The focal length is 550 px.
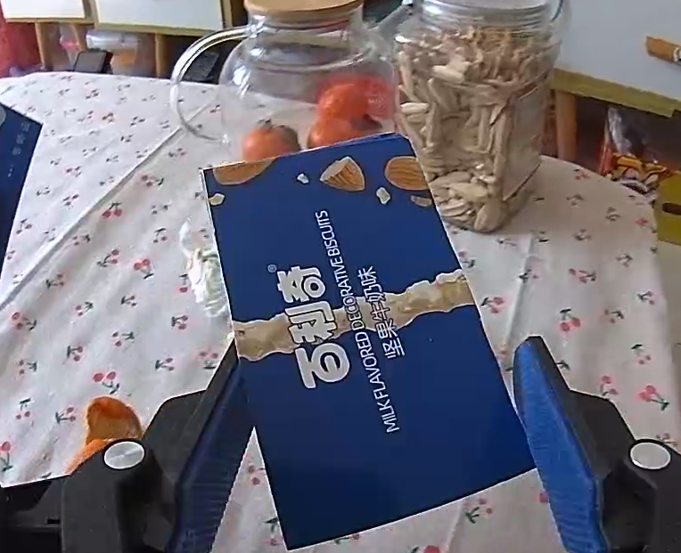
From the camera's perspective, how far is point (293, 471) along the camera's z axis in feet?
0.33

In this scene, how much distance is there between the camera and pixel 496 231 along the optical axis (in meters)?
0.35

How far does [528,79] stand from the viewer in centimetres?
28.8

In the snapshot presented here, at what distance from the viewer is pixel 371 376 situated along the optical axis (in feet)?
0.36

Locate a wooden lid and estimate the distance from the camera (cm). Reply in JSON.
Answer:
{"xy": [306, 0], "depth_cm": 33.9}

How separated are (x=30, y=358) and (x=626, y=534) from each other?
32.0 cm

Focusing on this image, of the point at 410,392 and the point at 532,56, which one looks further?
the point at 532,56

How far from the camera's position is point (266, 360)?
111 millimetres

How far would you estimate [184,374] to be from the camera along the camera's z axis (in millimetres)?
285

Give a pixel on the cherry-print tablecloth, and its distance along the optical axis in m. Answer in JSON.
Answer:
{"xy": [106, 275], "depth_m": 0.337}

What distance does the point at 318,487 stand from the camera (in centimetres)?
10.0

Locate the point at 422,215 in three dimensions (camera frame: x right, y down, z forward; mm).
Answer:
(19, -14, 126)

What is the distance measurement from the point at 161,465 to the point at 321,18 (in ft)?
1.05

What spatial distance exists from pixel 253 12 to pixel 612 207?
0.29 meters

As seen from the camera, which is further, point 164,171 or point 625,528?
point 164,171

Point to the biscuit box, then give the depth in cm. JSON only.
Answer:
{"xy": [365, 329], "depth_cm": 11.4}

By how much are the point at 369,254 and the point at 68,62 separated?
4.834 feet

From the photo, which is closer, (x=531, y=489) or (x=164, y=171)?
(x=531, y=489)

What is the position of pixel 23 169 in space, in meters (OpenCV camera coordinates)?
(-0.111, -0.034, 0.166)

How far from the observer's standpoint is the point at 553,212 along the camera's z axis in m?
0.36
